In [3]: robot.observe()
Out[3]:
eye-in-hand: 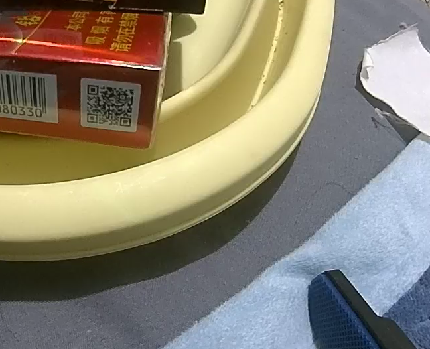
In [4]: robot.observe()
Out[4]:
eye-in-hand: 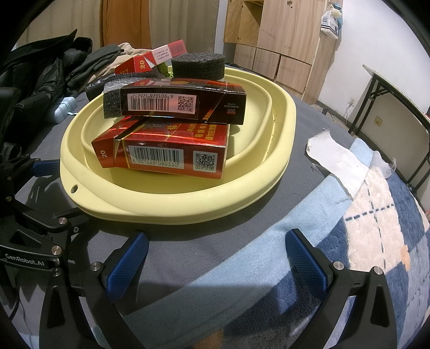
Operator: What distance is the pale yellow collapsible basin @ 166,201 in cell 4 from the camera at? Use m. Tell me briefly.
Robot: Close to 0.097 m.
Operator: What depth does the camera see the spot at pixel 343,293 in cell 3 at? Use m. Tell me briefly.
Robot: Maybe 0.103 m.
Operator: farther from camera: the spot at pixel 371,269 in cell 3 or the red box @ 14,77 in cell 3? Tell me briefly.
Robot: The spot at pixel 371,269 in cell 3, by depth.
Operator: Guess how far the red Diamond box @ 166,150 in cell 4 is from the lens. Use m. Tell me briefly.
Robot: 0.096 m or so.
